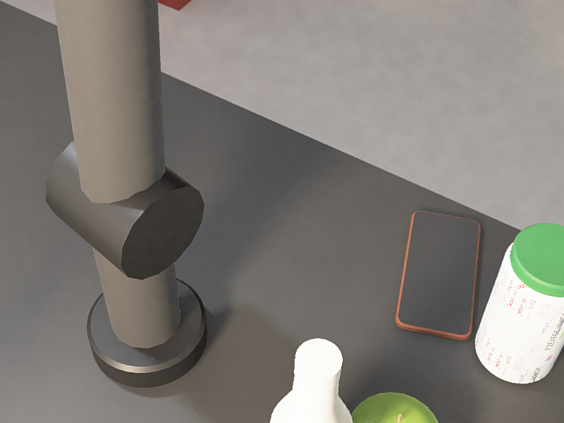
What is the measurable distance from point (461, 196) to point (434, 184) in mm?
70

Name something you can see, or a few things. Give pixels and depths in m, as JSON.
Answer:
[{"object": "phone", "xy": [439, 276], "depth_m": 0.862}]

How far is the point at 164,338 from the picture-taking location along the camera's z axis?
76.8 cm

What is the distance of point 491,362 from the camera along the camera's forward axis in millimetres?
784

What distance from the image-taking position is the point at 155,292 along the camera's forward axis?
71.1 centimetres

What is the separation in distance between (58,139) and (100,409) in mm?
359

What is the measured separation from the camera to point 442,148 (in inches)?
83.13

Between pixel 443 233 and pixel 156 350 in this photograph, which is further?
pixel 443 233

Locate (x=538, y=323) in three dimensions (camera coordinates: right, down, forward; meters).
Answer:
(0.215, 0.094, 0.711)

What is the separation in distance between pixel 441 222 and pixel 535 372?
0.659ft

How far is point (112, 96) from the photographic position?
21.56 inches

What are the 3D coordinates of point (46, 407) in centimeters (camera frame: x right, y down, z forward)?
(-21.3, 17.7, 76.6)

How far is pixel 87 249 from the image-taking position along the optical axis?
0.88 meters

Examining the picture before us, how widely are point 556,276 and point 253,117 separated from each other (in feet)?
1.49

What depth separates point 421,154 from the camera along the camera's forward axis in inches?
82.50

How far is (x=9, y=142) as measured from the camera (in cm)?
98.5

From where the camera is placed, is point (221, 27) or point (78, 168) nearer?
point (78, 168)

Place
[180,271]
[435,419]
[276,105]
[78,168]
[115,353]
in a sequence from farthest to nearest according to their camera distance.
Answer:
[276,105]
[180,271]
[115,353]
[435,419]
[78,168]
